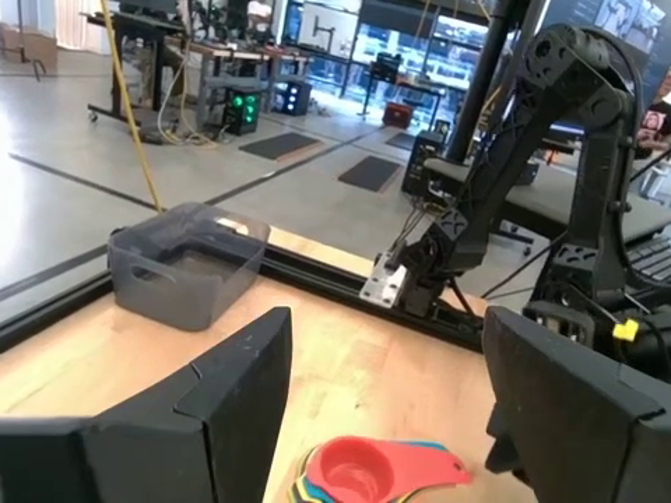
Give me the difference in range between the spot at pixel x=133, y=77 and the spot at pixel x=513, y=133, the first being farther. Answer in cm. Just the number.
389.5

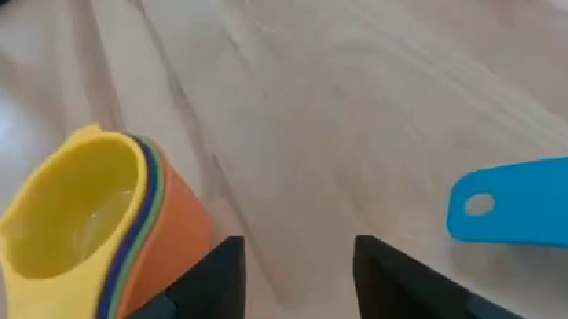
Give me the difference in range between the spot at pixel x=81, y=44 and the spot at pixel x=330, y=140, the first being farther. Answer in cm. Just the number.
16.5

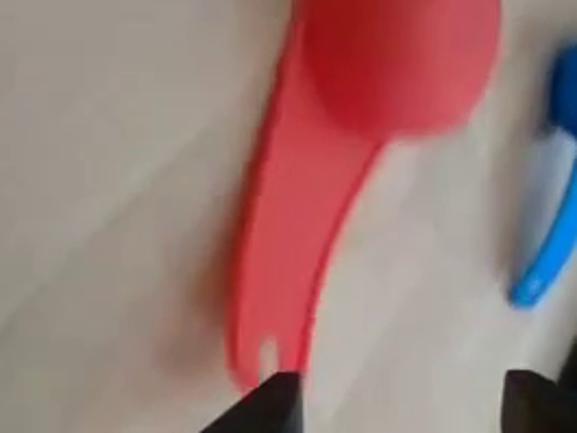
Give me the difference in range between the spot at pixel x=477, y=133 and the spot at pixel x=379, y=105, the first being farther. Answer in cm. Just the number.
8.3

